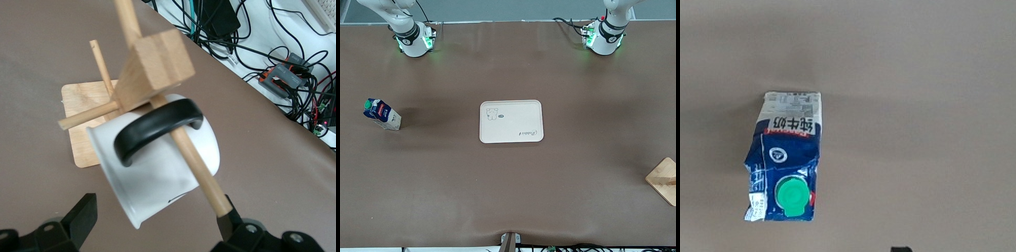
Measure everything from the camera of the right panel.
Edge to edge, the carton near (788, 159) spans 0.068m.
